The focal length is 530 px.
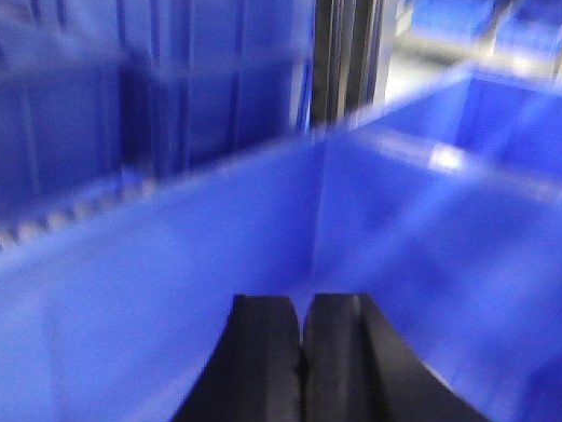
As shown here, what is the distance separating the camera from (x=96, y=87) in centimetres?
67.3

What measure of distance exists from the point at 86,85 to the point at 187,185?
350 mm

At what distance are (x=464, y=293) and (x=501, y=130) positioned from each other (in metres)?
0.457

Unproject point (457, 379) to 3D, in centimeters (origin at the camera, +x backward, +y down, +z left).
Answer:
(-49.0, 15.2, -16.0)

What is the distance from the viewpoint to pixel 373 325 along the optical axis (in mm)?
97

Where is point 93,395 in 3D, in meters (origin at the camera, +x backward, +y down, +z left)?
(-0.371, 0.123, 0.125)

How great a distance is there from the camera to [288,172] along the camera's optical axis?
49.2 cm

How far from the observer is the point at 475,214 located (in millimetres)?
472

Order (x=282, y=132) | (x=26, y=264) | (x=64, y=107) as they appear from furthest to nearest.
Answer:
(x=282, y=132), (x=64, y=107), (x=26, y=264)

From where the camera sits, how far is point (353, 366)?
9.0cm

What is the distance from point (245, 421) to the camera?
0.245ft

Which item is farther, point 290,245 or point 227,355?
point 290,245

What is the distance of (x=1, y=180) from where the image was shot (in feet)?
2.010

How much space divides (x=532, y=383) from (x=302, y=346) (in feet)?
1.538

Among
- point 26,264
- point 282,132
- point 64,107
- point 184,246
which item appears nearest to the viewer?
point 26,264

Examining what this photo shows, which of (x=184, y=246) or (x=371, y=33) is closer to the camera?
(x=184, y=246)

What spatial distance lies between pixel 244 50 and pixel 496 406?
546mm

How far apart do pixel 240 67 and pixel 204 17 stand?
9.7cm

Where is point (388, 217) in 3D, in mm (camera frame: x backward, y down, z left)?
(-523, 6, -106)

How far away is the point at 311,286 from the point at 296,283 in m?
0.026

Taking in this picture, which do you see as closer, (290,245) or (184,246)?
(184,246)

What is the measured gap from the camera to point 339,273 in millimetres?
580

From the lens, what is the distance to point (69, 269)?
1.065ft
